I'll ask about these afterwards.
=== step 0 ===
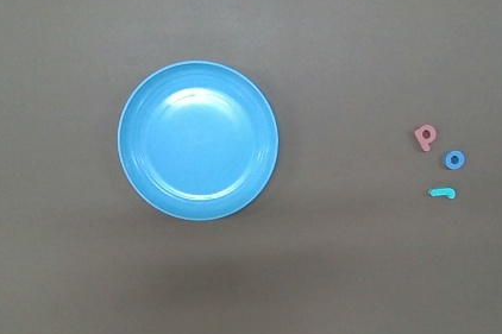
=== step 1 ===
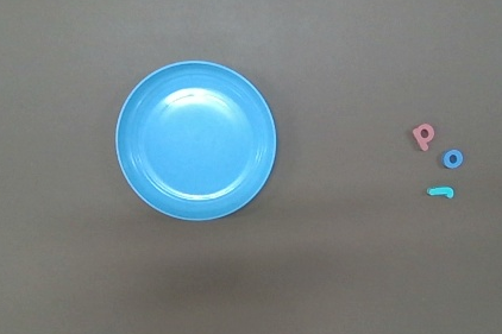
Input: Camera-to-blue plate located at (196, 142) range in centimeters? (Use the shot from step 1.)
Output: 58.8 cm
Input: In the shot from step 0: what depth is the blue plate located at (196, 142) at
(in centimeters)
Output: 58.9 cm
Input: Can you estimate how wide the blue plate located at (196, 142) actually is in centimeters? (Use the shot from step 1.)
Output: 19.7 cm
